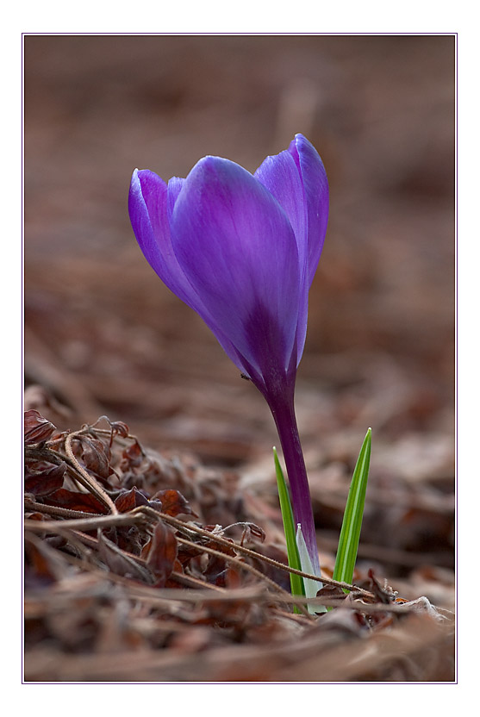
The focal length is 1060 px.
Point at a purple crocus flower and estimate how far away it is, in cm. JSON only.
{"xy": [246, 269], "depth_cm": 22.4}
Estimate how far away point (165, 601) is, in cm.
21.0
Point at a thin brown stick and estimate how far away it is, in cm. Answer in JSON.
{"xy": [254, 554], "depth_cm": 23.6}
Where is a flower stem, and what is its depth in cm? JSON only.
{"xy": [295, 469], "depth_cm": 24.3}
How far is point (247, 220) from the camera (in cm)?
21.9
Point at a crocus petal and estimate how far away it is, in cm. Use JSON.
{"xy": [240, 260], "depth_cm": 22.2}
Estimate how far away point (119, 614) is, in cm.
19.6
